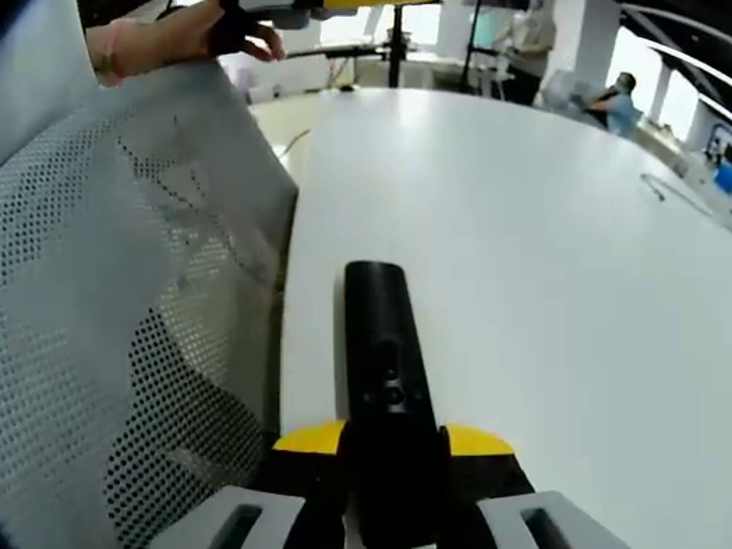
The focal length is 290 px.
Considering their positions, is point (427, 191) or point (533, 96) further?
point (533, 96)

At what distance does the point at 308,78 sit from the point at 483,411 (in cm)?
397.1

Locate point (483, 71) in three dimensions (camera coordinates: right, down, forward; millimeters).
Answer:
(794, -1455, 1612)

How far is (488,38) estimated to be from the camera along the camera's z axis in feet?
4.408

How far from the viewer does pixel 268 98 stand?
10.579ft

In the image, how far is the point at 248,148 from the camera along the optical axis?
0.215 metres

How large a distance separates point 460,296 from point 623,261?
0.193 meters

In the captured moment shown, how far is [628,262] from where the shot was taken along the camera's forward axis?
203mm

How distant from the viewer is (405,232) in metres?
0.221

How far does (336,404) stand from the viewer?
0.428 feet

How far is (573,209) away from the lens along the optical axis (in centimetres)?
26.1

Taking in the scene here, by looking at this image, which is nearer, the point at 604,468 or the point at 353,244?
the point at 604,468

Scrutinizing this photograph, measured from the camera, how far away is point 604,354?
0.141 meters

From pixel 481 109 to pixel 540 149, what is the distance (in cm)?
22.5

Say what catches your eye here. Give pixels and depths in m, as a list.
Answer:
- black remote control (386, 385): 0.110 m
- white table (572, 272): 0.193 m

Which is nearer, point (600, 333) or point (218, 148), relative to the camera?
point (600, 333)

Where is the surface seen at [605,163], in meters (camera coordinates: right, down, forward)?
(0.460, -0.222, 0.403)

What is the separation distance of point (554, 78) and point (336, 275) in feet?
9.936
